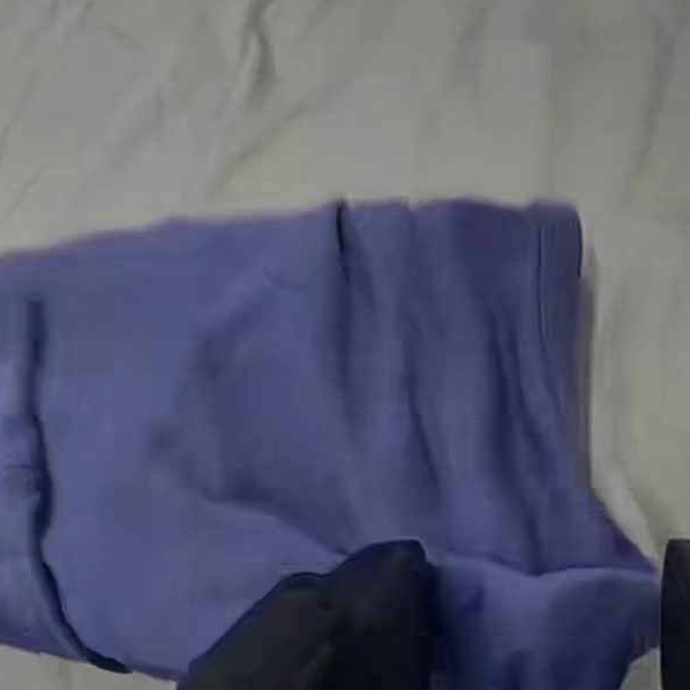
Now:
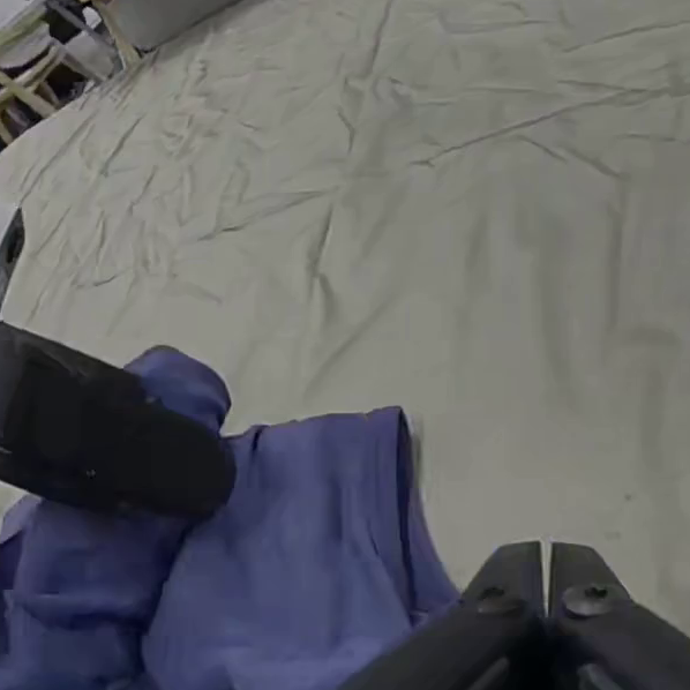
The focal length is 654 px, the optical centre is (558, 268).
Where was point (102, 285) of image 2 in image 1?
[14, 12]
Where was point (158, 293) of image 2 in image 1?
[70, 28]
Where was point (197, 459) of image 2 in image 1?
moved
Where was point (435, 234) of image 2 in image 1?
[420, 5]
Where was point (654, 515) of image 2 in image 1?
[646, 480]
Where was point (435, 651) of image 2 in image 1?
on the gripper
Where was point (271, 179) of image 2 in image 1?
out of view
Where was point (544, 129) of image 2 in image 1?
out of view
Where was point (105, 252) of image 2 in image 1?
out of view
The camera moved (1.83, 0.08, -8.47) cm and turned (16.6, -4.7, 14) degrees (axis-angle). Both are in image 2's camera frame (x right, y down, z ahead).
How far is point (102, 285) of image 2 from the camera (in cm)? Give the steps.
Match in image 1: (14, 12)
Lens distortion: too large to triangulate
Depth ≈ 47.0 cm
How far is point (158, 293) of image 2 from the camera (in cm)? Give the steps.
Match in image 1: (70, 28)
Lens distortion: too large to triangulate
Depth ≈ 42.8 cm
